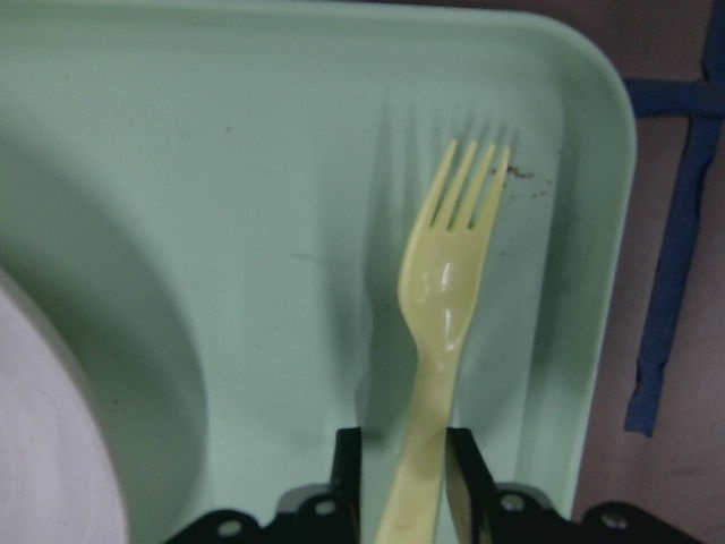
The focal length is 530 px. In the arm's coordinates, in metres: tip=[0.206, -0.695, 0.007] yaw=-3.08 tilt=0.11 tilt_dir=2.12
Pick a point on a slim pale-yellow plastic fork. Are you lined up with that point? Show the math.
Slim pale-yellow plastic fork: pixel (442, 271)
Where the gripper would land: (403, 461)
Gap right in the picture ≈ 0.012 m
Gap up in the picture ≈ 0.059 m
Picture right, in the arm's axes = (cos(yaw), sin(yaw)) = (cos(-3.08), sin(-3.08)) = (-0.998, -0.062)
Picture up, in the arm's axes = (-sin(yaw), cos(yaw)) = (0.062, -0.998)
Move = gap right × picture right + gap up × picture up = 0.012 × (-0.998, -0.062) + 0.059 × (0.062, -0.998) = (-0.008, -0.060) m
New position = tip + move = (0.206, -0.695) + (-0.008, -0.060) = (0.198, -0.755) m
Distance to move = √((-0.008)² + (-0.060)²) = 0.061 m
Lined up (within 0.02 m)? 0.061 ≥ 0.02, so no
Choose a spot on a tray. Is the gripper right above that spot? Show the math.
Tray: pixel (218, 164)
Where the gripper would land: (403, 461)
Gap right in the picture ≈ -0.050 m
Gap up in the picture ≈ 0.089 m
Picture right, in the arm's axes = (cos(yaw), sin(yaw)) = (cos(-3.08), sin(-3.08)) = (-0.998, -0.062)
Picture up, in the arm's axes = (-sin(yaw), cos(yaw)) = (0.062, -0.998)
Move = gap right × picture right + gap up × picture up = -0.050 × (-0.998, -0.062) + 0.089 × (0.062, -0.998) = (0.055, -0.086) m
New position = tip + move = (0.206, -0.695) + (0.055, -0.086) = (0.261, -0.781) m
Distance to move = √(0.055² + (-0.086)²) = 0.102 m
Lined up (within 0.02 m)? 0.102 ≥ 0.02, so no
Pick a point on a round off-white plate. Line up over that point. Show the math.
Round off-white plate: pixel (61, 495)
Where the gripper would land: (403, 461)
Gap right in the picture ≈ -0.106 m
Gap up in the picture ≈ -0.010 m
Picture right, in the arm's axes = (cos(yaw), sin(yaw)) = (cos(-3.08), sin(-3.08)) = (-0.998, -0.062)
Picture up, in the arm's axes = (-sin(yaw), cos(yaw)) = (0.062, -0.998)
Move = gap right × picture right + gap up × picture up = -0.106 × (-0.998, -0.062) + (-0.010) × (0.062, -0.998) = (0.105, 0.017) m
New position = tip + move = (0.206, -0.695) + (0.105, 0.017) = (0.311, -0.678) m
Distance to move = √(0.105² + 0.017²) = 0.106 m
Lined up before the move (within 0.02 m)? 0.106 ≥ 0.02, so no
